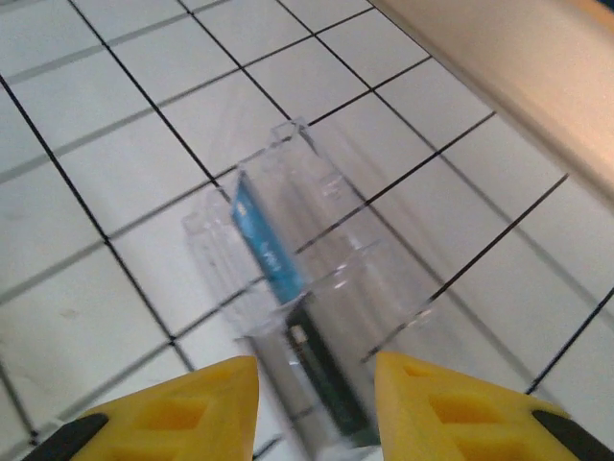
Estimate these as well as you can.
Distance of the point at column 559, row 92 from camera < 20 cm? Answer yes or no.

no

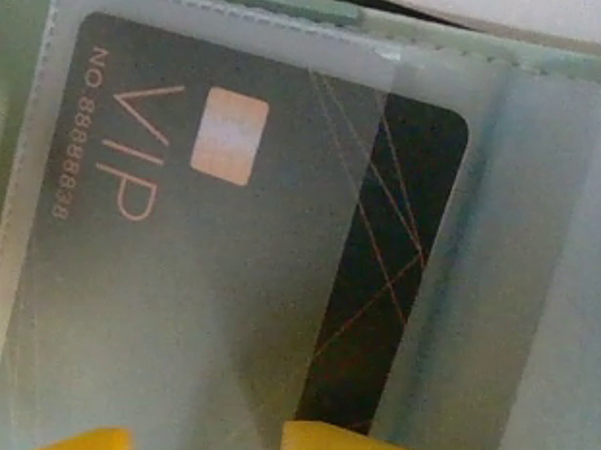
Distance of the point at column 95, row 89 from camera < 4 cm? Answer yes or no.

no

